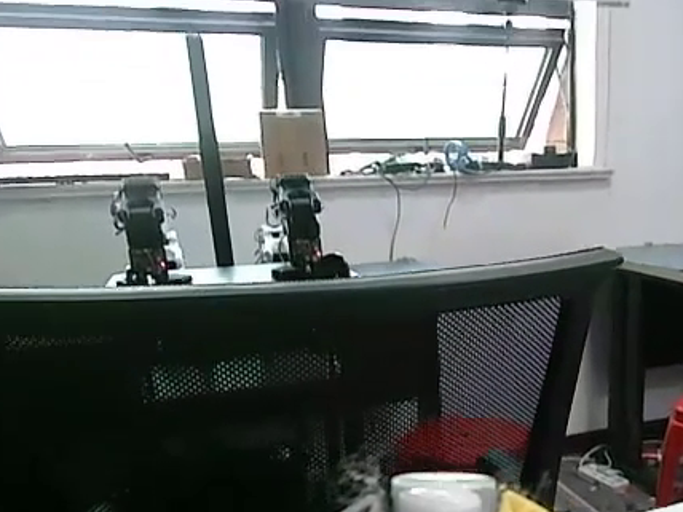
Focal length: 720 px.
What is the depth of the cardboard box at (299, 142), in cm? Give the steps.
True size ≈ 15.2 cm
Edge pixels: (262, 144), (325, 141)
Size in the image = √((325 − 262)² + (144 − 141)²) = 63 px
Depth = focal length × true size ÷ size in the image = 720 × 15.2 ÷ 63 = 173.7 cm
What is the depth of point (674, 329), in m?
2.08
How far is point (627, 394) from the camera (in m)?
2.07
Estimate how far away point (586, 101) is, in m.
2.07
